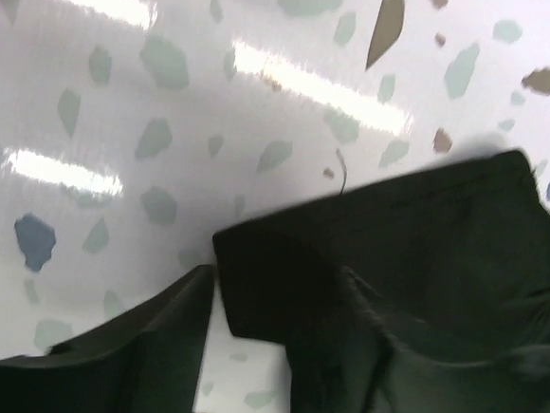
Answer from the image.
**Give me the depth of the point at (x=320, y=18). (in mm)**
Maybe 129 mm.

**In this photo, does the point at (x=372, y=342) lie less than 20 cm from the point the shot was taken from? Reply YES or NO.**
YES

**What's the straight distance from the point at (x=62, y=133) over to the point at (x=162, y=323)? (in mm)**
Close to 76 mm.

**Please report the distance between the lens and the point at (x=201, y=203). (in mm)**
It's roughly 142 mm from the lens.

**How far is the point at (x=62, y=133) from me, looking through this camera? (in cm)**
Around 12.5 cm.

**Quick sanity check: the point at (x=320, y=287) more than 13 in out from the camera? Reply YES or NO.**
NO

